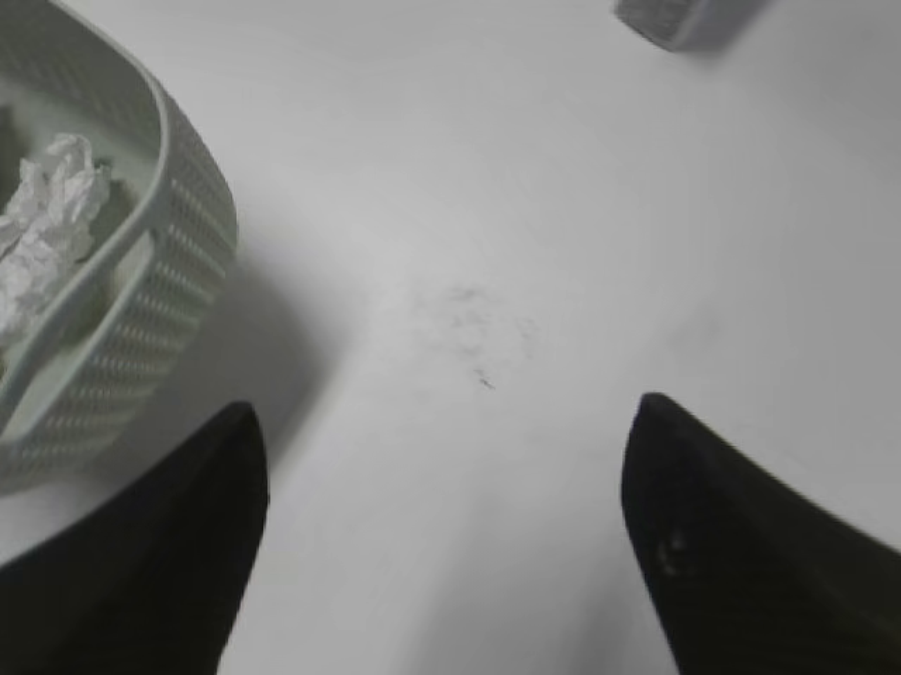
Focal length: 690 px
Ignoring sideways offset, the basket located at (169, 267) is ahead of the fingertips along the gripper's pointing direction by 8.5 cm.
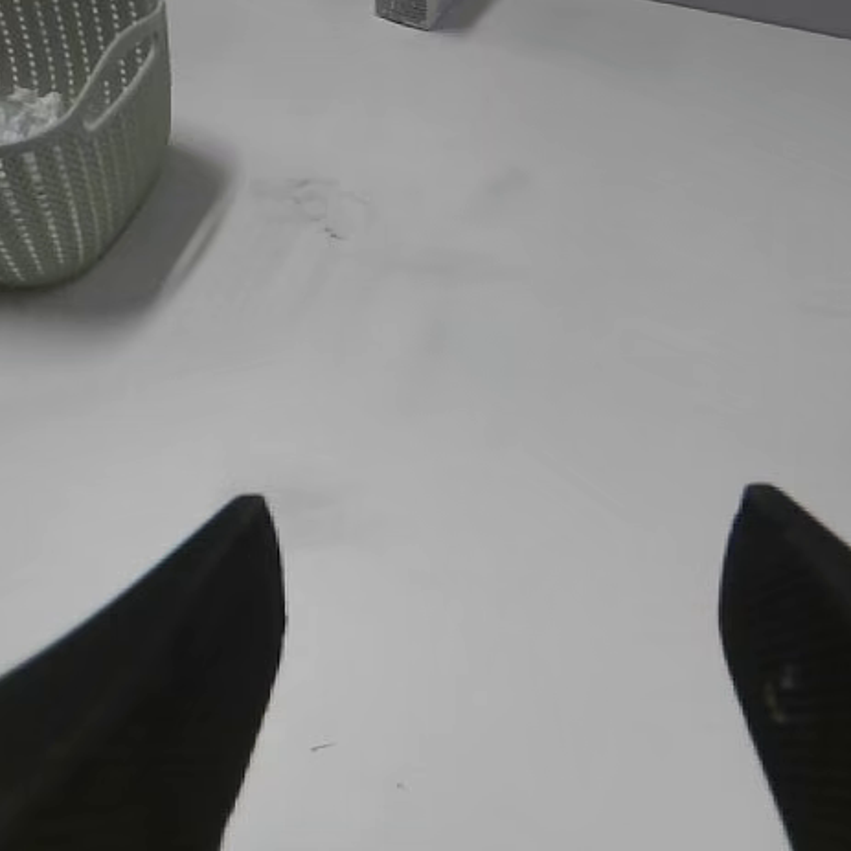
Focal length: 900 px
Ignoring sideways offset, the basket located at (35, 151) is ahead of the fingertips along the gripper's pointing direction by 25.2 cm.
